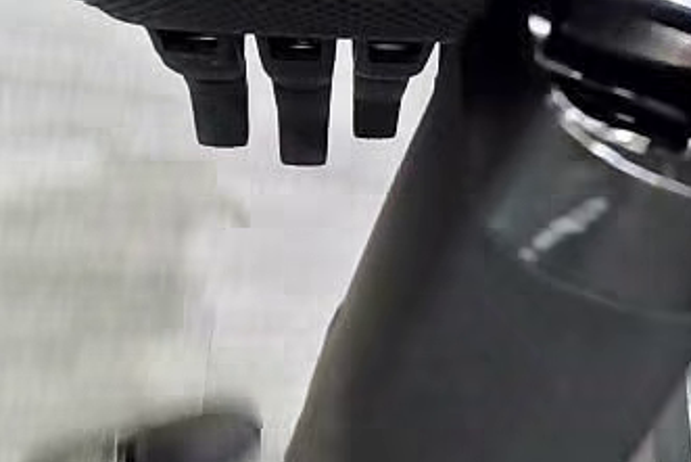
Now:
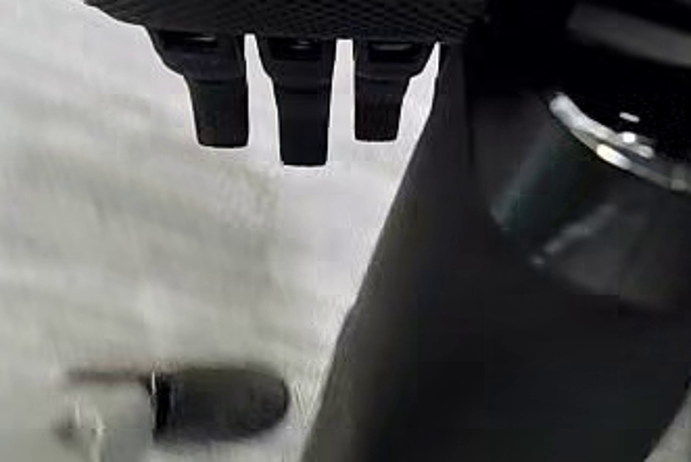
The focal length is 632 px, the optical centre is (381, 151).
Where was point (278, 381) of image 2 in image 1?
[252, 422]
